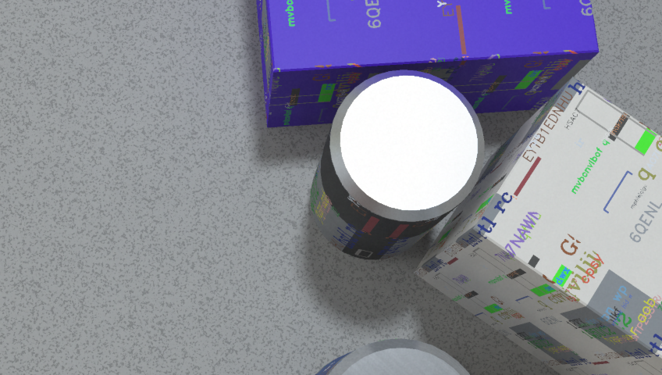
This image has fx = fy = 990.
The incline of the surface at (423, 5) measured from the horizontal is 0 degrees.
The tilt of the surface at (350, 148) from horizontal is 0 degrees.
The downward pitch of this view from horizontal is 77 degrees.
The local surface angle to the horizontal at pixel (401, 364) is 0 degrees.
